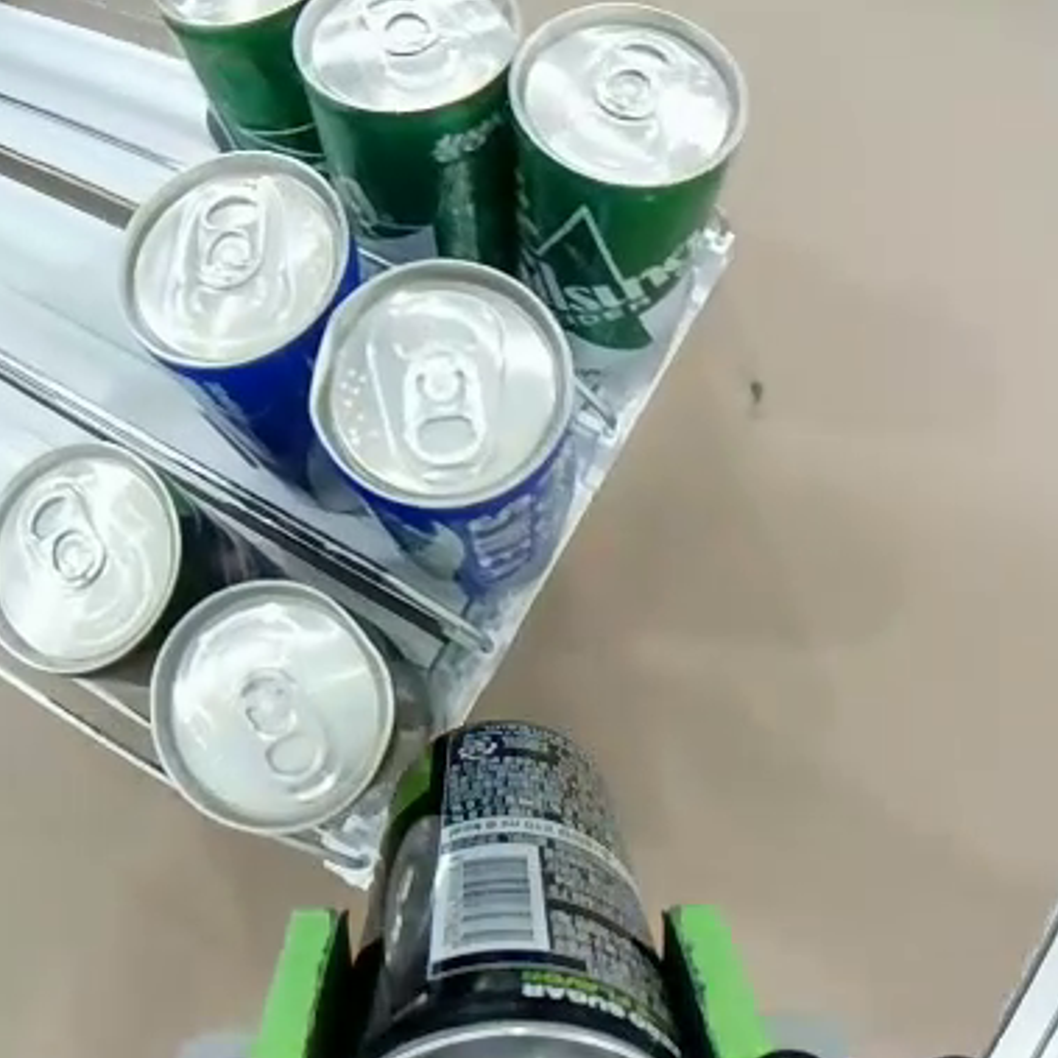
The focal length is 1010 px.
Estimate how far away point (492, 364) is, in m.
0.194
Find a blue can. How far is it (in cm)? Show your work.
Location: (442, 397)
Opposite edges: (316, 428), (570, 428)
Span in pixels = 570 − 316 = 254 px
Actual span ≈ 5.0 cm
Distance = focal length × actual span ÷ span in pixels = 1010 × 5.0 ÷ 254 = 19.9 cm
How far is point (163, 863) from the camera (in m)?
0.327
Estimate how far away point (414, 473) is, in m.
0.191
